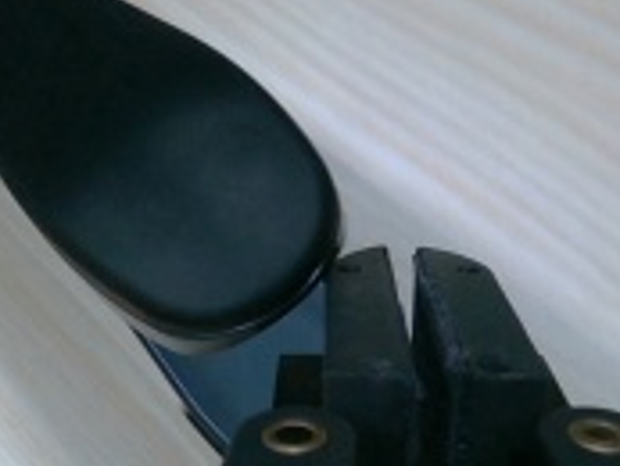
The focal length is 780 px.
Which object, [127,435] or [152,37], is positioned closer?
[152,37]

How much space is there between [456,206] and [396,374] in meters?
0.15

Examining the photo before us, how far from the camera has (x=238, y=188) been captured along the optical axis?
14.9 centimetres

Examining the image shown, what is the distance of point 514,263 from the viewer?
21.0 centimetres

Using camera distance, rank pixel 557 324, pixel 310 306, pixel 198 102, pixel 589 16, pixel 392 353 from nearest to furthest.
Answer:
1. pixel 392 353
2. pixel 310 306
3. pixel 198 102
4. pixel 557 324
5. pixel 589 16

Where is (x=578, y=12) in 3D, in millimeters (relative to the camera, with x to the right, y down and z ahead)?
(84, -69, 243)

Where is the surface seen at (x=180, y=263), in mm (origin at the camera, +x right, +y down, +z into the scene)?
(-24, 6, 144)

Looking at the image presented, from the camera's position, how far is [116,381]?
213mm

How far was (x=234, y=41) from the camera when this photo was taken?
26.0 cm

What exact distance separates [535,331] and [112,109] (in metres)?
0.12

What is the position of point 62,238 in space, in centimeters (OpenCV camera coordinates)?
(-4.7, 0.1, 15.2)

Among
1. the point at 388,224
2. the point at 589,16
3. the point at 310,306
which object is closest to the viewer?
the point at 310,306

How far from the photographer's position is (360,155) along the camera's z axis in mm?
233

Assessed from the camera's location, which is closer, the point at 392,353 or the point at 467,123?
the point at 392,353

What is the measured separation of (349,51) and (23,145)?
0.12 metres

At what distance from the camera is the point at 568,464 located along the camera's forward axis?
0.07m

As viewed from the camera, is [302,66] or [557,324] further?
[302,66]

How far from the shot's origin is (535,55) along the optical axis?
0.784 feet

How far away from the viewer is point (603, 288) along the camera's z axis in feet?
0.67

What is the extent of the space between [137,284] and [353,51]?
13.4 centimetres

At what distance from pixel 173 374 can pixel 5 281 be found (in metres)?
0.07

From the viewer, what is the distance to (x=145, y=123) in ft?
0.53

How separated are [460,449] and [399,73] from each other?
18.1cm
